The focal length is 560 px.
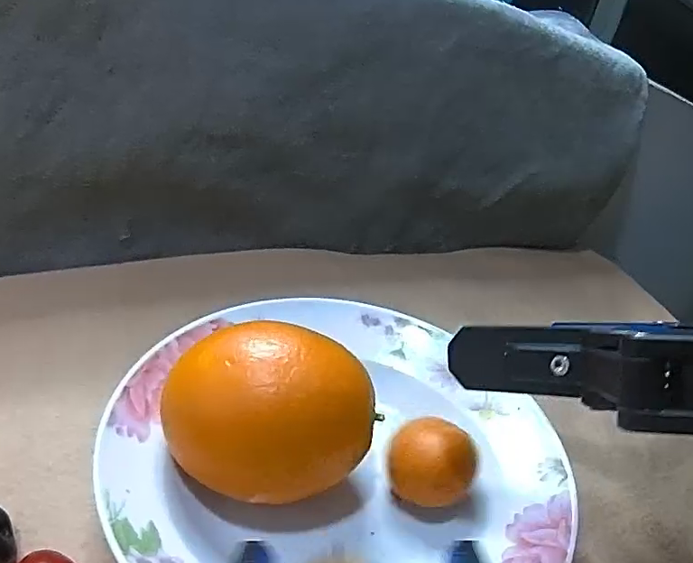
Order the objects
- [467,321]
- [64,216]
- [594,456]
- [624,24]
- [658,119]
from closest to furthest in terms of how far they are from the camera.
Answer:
[594,456] → [64,216] → [467,321] → [658,119] → [624,24]

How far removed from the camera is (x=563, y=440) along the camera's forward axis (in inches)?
10.10

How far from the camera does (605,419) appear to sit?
27.8cm

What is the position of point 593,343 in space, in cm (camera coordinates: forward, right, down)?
(12.7, 6.1, 1.3)

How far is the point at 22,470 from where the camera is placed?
18.2 centimetres

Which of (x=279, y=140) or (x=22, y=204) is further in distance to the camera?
(x=279, y=140)

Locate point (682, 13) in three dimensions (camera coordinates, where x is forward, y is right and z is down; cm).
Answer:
(129.3, 95.1, -86.1)

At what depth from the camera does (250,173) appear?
1.043 feet

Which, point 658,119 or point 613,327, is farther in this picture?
point 658,119

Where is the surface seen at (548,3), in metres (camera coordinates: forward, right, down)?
(1.185, 0.472, -0.712)

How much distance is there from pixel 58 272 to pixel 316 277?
0.508 ft

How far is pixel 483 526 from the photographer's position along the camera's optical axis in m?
0.19

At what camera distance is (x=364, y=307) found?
26.6cm

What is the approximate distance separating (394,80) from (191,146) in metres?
0.12

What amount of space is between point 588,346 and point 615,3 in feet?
4.79

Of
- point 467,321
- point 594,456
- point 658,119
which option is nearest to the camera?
point 594,456

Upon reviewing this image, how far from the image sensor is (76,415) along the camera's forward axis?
0.21 metres

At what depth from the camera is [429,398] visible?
9.56 inches

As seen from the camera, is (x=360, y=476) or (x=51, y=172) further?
(x=51, y=172)

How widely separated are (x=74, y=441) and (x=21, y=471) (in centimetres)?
2.6

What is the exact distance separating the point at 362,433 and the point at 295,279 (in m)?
0.17

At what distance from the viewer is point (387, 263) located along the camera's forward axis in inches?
14.76

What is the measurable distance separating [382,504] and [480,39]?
27.6cm
